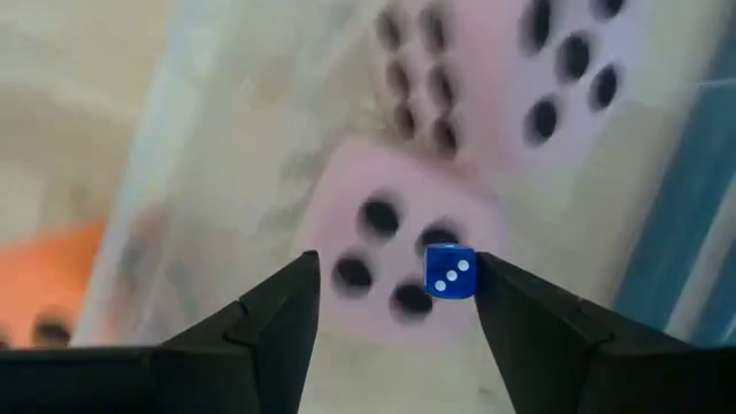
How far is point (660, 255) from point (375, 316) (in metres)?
0.178

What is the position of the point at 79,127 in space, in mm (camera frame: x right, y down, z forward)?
(-176, -49, 226)

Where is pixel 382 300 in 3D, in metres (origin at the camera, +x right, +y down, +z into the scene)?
(0.010, 0.059, 0.234)

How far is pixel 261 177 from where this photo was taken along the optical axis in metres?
0.227

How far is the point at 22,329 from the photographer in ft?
0.524

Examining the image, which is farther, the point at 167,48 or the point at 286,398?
the point at 167,48

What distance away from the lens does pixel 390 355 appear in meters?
0.238

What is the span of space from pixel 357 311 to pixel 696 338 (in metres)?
0.212

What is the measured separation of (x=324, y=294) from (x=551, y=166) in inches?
6.23

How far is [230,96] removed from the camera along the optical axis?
0.221 m

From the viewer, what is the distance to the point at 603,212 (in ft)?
0.731

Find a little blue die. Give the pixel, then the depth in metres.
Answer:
(450, 274), 0.107 metres

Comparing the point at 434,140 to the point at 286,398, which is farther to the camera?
the point at 434,140

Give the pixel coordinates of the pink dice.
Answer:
[397,247]

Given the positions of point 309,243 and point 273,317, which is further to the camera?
point 309,243

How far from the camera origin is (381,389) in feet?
0.792

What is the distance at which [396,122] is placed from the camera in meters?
0.220

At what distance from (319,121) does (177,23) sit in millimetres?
100

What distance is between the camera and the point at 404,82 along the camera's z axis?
0.711 ft
